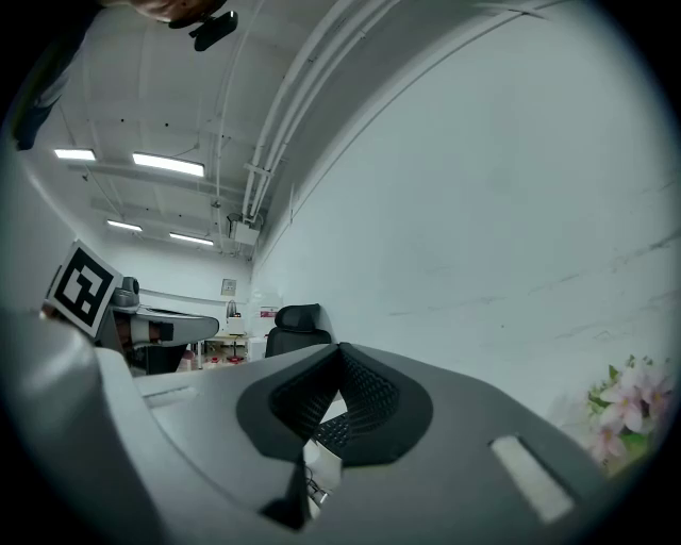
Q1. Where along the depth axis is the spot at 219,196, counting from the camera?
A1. 8.1 ft.

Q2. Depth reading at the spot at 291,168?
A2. 7.4 ft.

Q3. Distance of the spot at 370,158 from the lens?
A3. 2.4 ft.

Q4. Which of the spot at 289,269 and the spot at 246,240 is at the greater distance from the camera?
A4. The spot at 246,240.

